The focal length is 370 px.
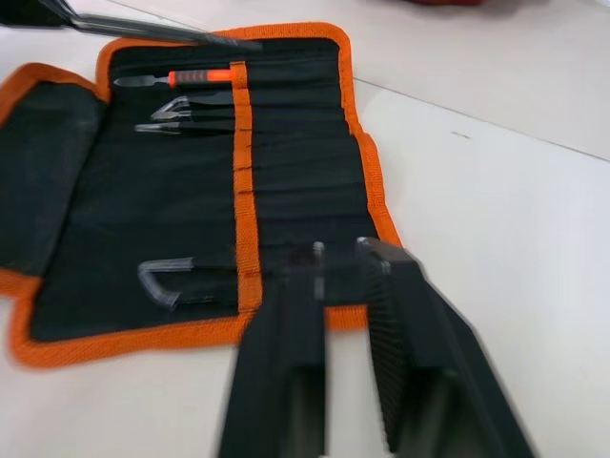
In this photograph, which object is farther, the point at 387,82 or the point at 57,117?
the point at 387,82

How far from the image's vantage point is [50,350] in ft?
0.451

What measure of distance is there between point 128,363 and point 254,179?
0.098 metres

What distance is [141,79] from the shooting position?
0.238m

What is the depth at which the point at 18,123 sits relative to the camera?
19.5 centimetres

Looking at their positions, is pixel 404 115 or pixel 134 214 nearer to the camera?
pixel 134 214

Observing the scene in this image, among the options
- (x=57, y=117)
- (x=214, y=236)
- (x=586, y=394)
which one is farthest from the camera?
(x=57, y=117)

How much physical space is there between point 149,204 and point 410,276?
0.147 meters

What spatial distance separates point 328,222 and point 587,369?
0.371ft

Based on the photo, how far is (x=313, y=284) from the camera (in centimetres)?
7.1

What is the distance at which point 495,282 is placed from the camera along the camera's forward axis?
6.15 inches

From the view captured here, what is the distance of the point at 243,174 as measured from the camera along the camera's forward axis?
0.625 ft

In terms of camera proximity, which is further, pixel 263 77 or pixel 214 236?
pixel 263 77

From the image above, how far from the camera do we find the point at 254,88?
0.234 m

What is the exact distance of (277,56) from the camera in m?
0.241

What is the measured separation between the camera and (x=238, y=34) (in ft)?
0.787

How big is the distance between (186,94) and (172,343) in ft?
0.524

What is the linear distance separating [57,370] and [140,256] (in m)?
0.052

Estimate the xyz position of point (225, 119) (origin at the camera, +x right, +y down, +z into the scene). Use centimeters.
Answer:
(-4.8, -6.3, 22.3)

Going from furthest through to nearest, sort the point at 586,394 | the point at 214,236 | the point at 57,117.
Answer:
the point at 57,117
the point at 214,236
the point at 586,394

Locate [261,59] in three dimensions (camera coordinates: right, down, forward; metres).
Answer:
(-0.028, -0.107, 0.240)

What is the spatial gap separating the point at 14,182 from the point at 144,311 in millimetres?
98

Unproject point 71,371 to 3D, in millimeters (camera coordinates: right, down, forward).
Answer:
(-85, 53, 134)
